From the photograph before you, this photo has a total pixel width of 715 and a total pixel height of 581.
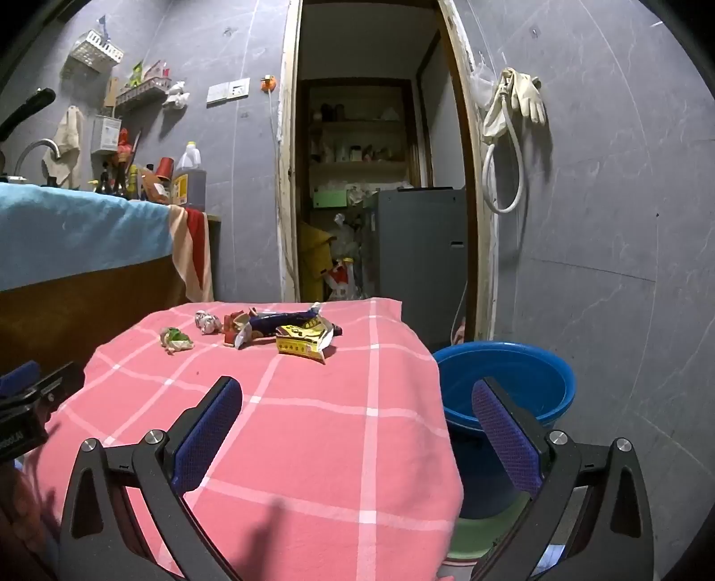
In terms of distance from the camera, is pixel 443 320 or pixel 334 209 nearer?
pixel 443 320

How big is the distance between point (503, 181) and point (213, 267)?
1086 mm

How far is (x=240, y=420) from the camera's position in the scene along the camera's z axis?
0.195m

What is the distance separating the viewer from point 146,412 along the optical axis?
7.24 inches

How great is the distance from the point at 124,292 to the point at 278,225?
1.830 feet

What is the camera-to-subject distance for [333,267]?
184.0 centimetres

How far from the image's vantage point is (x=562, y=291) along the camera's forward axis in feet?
2.156

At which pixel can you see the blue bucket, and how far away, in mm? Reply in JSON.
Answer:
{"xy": [514, 380], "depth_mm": 466}

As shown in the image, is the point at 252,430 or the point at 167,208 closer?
the point at 252,430

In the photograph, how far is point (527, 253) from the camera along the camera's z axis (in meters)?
0.828

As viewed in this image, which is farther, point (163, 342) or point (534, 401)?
point (534, 401)

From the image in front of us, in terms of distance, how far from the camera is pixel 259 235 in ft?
2.812

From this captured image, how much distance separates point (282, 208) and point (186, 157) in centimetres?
37.6

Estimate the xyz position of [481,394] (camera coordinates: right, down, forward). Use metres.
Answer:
(0.053, 0.041, 0.102)

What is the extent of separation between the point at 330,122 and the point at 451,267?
159.2 centimetres

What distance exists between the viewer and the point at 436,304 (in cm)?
131.9

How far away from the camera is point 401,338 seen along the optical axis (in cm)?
33.5

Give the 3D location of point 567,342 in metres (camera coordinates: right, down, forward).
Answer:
(0.635, 0.131, 0.631)
